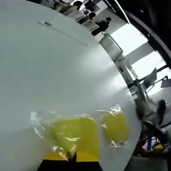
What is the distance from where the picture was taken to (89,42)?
0.573 metres

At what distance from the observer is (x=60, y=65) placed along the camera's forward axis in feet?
0.737

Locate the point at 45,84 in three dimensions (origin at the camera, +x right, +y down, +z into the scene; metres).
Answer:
(-0.069, -0.002, 0.161)

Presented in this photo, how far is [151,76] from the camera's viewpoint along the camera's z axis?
2.614ft

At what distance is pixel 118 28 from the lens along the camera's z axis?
13.749 feet

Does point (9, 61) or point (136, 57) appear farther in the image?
point (136, 57)

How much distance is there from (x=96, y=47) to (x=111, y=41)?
803mm

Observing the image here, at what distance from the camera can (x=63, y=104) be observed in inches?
6.67

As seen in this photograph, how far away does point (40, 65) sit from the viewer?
17.7 centimetres

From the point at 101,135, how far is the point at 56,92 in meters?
0.139

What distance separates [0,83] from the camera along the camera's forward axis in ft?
0.325

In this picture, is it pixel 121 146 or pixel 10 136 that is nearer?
pixel 10 136

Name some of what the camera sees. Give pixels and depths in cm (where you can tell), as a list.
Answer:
- white table (1, 77): 10.5 cm
- yellow block (75, 134): 9.8 cm
- clear plastic bag (41, 123)

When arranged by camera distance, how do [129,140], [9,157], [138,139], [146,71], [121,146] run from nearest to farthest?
1. [9,157]
2. [121,146]
3. [129,140]
4. [138,139]
5. [146,71]

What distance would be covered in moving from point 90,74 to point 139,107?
23.16 inches

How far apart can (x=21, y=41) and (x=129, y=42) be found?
4.869m

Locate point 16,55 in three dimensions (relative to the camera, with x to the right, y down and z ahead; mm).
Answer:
(-123, -62, 142)

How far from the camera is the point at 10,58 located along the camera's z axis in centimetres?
13.0
